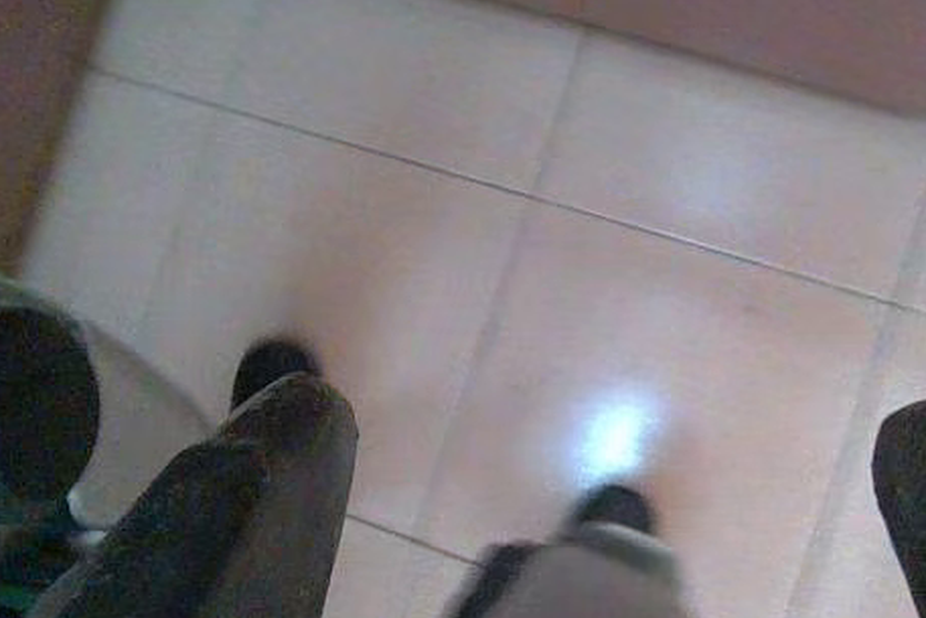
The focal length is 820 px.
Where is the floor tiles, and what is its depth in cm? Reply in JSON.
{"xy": [704, 165], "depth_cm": 63.9}
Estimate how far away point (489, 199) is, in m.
0.677
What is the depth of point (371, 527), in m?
0.671
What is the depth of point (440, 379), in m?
0.673
